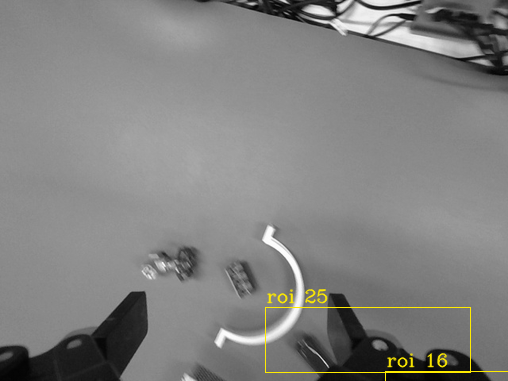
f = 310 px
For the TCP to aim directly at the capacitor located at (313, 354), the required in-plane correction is 4 inches right and 8 inches down.
